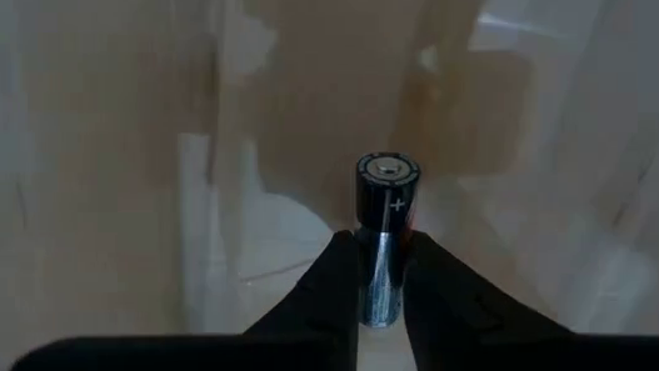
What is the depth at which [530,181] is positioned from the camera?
12.7 centimetres

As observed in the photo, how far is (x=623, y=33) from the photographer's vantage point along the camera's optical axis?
0.360 ft

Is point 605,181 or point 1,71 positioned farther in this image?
point 605,181

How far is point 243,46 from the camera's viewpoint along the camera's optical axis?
0.333 ft

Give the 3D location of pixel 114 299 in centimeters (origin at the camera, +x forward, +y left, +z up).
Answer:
(12.9, 6.8, -3.6)

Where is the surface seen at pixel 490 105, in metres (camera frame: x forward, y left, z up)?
(0.115, -0.046, 0.023)

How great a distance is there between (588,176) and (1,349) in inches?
7.78

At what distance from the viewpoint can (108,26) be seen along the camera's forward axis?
0.319 ft

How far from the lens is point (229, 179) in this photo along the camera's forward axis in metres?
0.115

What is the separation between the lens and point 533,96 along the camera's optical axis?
0.115 meters

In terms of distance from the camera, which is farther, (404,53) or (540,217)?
(540,217)

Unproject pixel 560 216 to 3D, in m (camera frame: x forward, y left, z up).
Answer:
(0.134, -0.078, -0.011)

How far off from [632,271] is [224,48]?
0.533 ft

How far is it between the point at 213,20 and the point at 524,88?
86mm

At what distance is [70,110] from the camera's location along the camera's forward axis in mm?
104

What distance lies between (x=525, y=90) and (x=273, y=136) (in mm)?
73

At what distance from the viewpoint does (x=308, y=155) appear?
4.54 inches

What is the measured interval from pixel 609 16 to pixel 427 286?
0.093 m

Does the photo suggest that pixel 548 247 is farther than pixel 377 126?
Yes

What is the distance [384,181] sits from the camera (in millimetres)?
87
